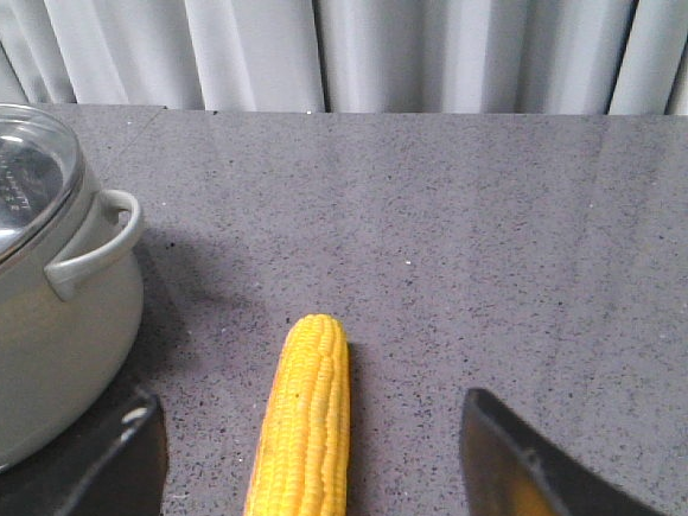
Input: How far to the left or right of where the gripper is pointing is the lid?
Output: 21.5 centimetres left
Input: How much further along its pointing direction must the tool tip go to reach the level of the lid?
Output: 32.1 centimetres
